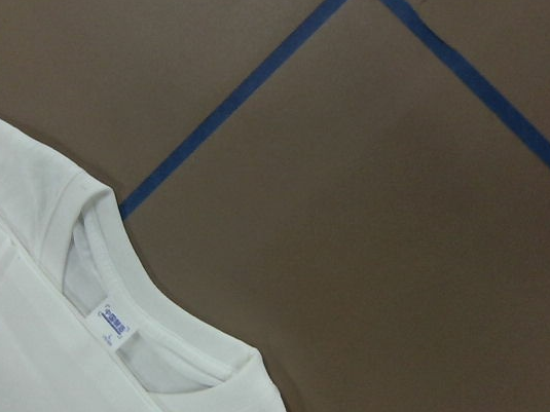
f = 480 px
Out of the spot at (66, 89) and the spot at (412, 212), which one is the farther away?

The spot at (66, 89).

